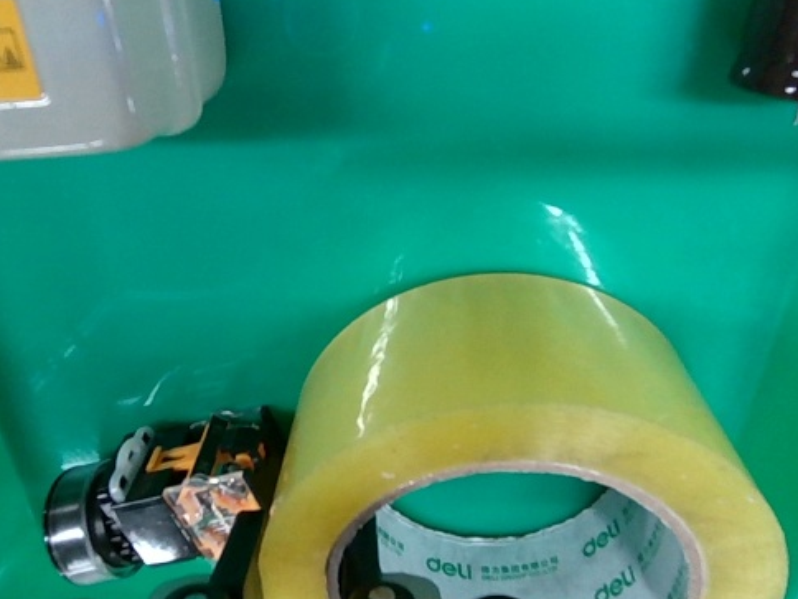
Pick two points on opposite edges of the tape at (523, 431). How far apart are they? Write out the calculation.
True size ≈ 9.0 cm
Edges: (283, 472), (756, 489)
Size in pixels = √((756 − 283)² + (489 − 472)²) = 473 px
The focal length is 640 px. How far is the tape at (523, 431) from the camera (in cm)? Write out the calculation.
Depth = focal length × true size / size in pixels = 640 × 9.0 / 473 = 12.2 cm
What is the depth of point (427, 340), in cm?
13.5
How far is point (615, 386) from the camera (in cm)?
11.7
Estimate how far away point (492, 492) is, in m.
0.19
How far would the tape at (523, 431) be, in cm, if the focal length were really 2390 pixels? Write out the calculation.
Depth = focal length × true size / size in pixels = 2390 × 9.0 / 473 = 45.5 cm
